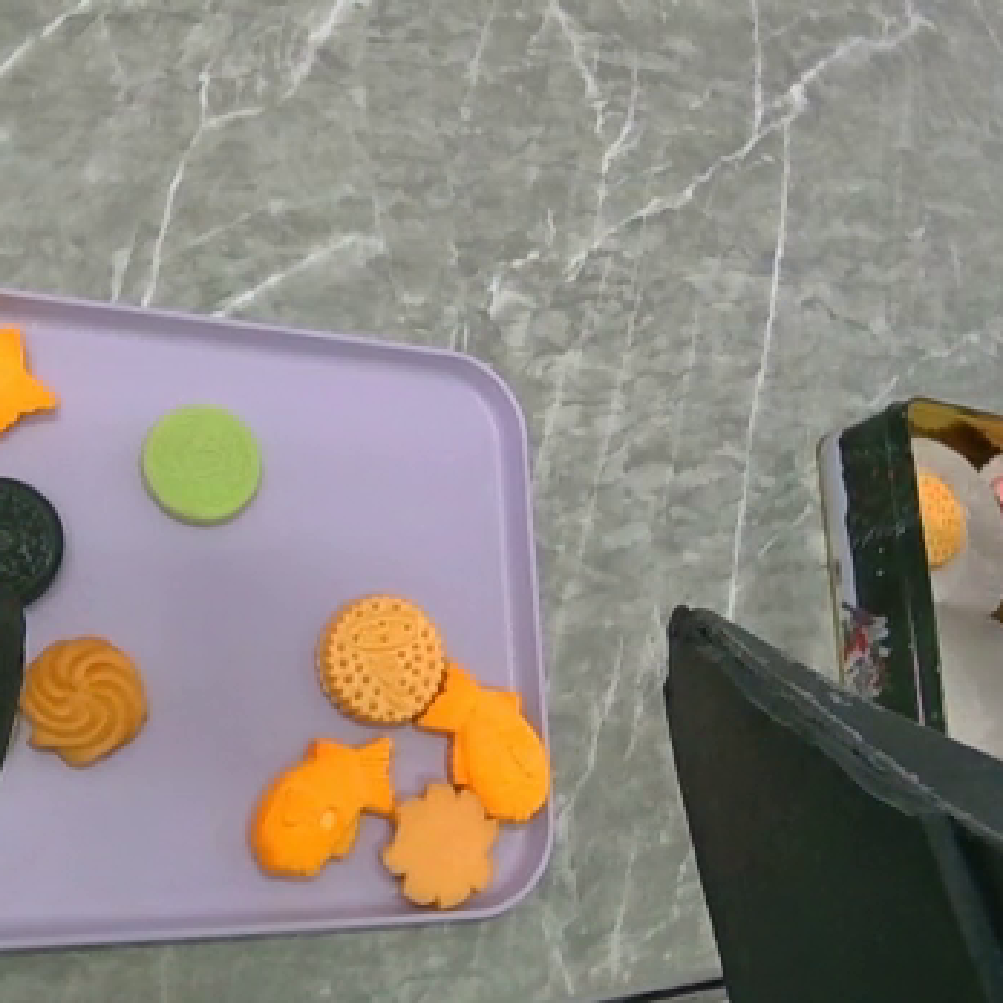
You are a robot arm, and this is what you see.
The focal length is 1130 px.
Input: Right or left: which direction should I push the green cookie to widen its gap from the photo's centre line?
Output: left
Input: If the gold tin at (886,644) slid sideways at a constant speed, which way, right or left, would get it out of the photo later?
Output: left
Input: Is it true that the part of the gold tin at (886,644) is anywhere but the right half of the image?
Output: no
